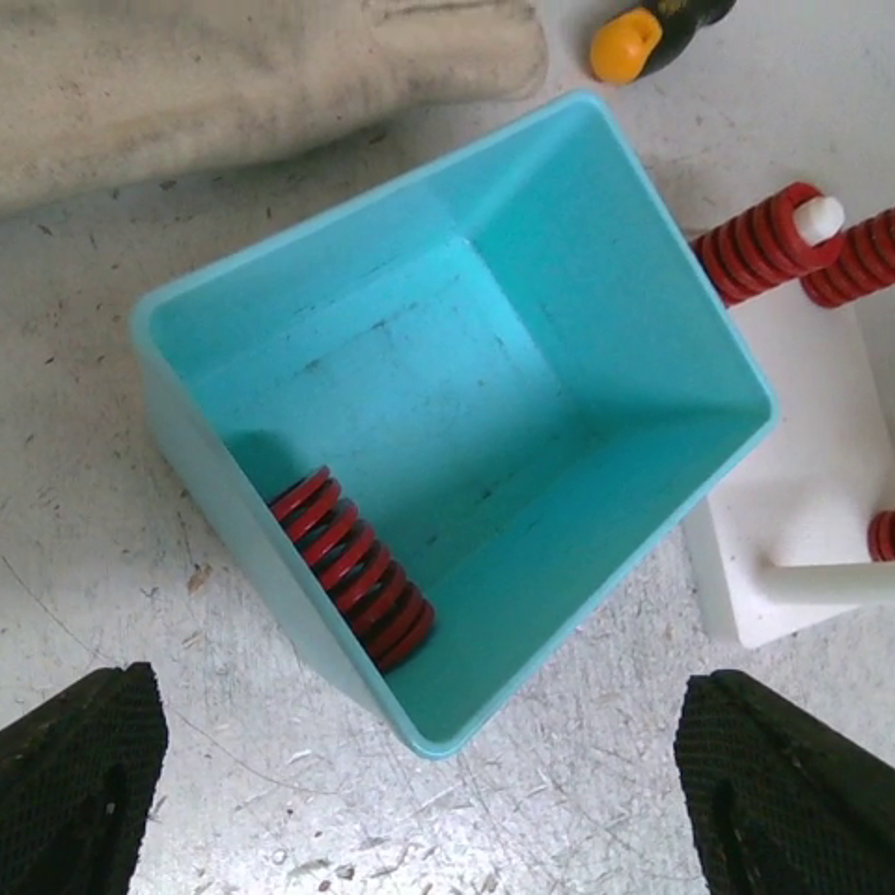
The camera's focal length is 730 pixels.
<question>You're trying to reach the large red spring seen at (381, 605). Move left or right?</question>
<answer>left</answer>
<question>Advance the TCP 200 mm along its approach direction: would it remain short of the large red spring seen at (381, 605)?</question>
<answer>no</answer>
